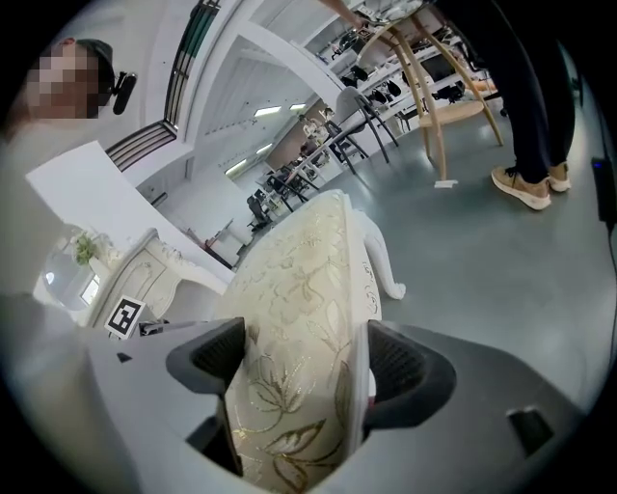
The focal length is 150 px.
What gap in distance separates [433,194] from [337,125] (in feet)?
4.389

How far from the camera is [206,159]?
9.938 ft

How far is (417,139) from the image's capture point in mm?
938

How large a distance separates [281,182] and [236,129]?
9.822ft

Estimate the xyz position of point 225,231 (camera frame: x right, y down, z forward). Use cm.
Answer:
(-198.1, -40.2, 329.3)

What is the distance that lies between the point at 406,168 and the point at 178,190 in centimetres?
438.9

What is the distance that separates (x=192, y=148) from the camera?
2.115 metres

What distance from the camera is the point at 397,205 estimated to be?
697 millimetres

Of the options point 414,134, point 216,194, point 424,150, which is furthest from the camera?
point 216,194

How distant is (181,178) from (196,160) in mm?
695

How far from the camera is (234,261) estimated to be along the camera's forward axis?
3067 millimetres

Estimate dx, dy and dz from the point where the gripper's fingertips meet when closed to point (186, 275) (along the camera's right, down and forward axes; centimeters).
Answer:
(-46.6, 5.8, 37.1)

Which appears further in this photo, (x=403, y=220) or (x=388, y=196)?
(x=388, y=196)

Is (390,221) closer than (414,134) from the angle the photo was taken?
Yes

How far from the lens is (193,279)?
489 mm

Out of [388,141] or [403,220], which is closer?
[403,220]

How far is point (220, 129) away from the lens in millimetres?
2634

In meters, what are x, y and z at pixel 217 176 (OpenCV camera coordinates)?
(-2.563, -2.065, 3.593)

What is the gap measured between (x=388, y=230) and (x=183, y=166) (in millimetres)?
4166

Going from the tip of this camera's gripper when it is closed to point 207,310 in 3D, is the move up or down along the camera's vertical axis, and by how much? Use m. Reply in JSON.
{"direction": "down", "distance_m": 0.366}

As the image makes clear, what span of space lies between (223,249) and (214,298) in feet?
8.102

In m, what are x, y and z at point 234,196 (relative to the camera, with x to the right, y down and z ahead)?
(-2.033, -1.458, 3.794)

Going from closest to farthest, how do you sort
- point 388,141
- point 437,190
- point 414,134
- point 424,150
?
point 437,190, point 424,150, point 414,134, point 388,141

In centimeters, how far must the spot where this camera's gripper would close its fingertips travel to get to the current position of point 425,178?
98.7

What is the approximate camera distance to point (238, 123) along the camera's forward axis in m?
2.998

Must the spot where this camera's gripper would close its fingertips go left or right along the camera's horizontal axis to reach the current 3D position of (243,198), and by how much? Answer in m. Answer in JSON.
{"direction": "left", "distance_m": 1.827}

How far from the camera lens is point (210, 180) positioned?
341.5cm
